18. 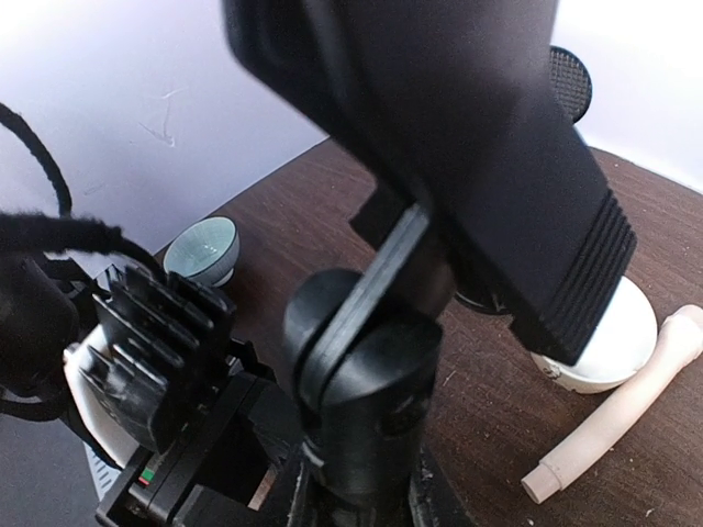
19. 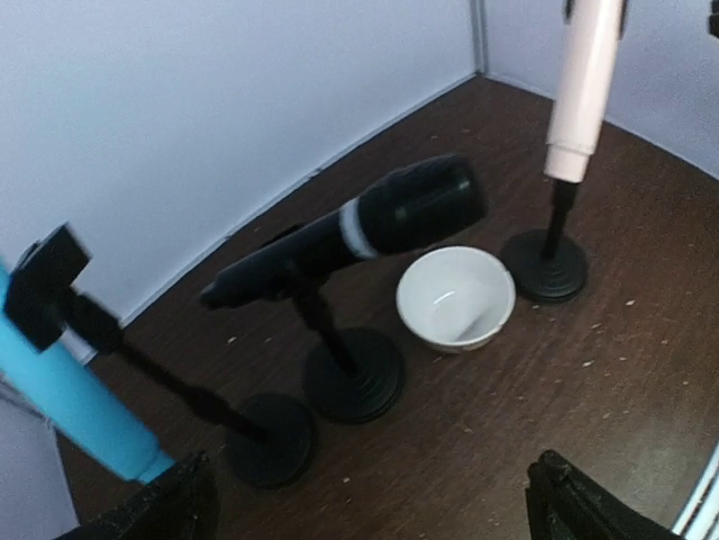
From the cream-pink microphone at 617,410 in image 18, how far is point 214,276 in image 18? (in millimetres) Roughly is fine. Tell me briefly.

Just about 445 mm.

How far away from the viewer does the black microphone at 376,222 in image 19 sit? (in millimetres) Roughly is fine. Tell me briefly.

Roughly 185 mm.

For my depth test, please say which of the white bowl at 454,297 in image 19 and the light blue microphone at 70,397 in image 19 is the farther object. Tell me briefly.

It would be the white bowl.

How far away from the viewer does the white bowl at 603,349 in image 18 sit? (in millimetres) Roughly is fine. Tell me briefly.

I'd estimate 278 mm.

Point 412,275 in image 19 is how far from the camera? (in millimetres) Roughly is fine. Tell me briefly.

About 407 mm from the camera.

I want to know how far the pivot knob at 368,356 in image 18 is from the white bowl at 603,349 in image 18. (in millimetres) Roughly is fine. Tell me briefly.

Somewhere around 324 mm.

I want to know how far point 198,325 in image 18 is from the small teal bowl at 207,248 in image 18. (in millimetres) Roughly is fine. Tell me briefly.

~461 mm

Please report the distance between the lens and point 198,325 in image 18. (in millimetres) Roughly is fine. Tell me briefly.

Roughly 67 mm.

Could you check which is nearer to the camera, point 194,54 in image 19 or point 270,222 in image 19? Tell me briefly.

Point 194,54 in image 19 is closest.

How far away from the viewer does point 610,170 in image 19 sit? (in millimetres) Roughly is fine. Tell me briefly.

Estimated at 518 mm.

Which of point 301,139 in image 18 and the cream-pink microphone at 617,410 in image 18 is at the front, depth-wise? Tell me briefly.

The cream-pink microphone at 617,410 in image 18 sits closer.

